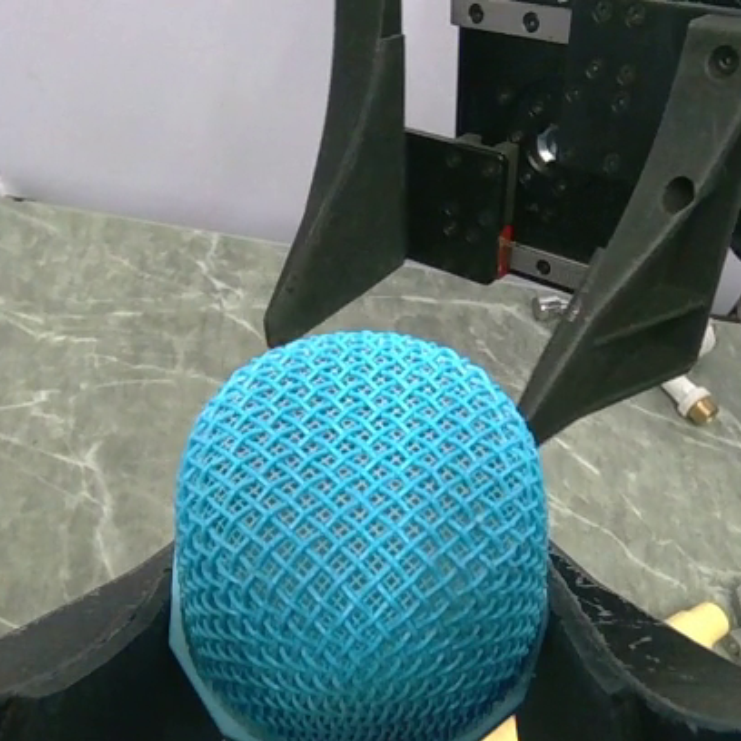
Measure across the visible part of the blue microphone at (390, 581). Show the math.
True span ≈ 4.6 cm
Opposite edges: (173, 575), (545, 586)
Apparent span = √((545 - 173)² + (586 - 575)²) = 372 px
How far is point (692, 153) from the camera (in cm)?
20.3
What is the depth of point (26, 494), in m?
0.53
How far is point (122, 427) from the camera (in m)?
0.57
